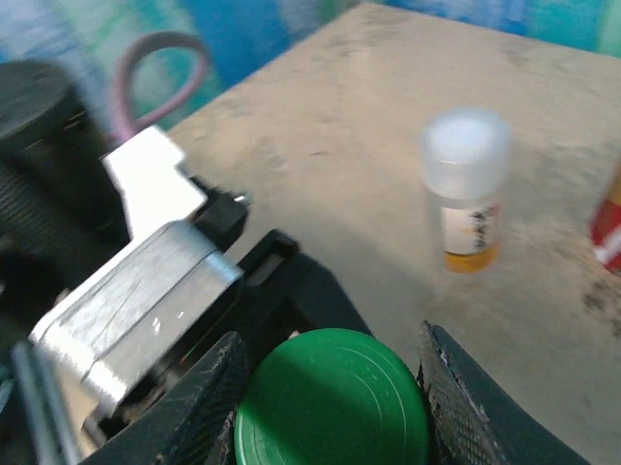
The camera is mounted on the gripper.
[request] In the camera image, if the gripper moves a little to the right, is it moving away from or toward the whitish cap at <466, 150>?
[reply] Toward.
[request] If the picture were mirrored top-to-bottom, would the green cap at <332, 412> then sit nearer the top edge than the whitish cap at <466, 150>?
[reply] Yes.
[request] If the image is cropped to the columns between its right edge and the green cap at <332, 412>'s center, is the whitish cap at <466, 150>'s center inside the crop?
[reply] Yes.
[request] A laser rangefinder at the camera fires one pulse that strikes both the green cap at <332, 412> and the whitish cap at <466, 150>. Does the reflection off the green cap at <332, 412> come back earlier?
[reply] Yes.
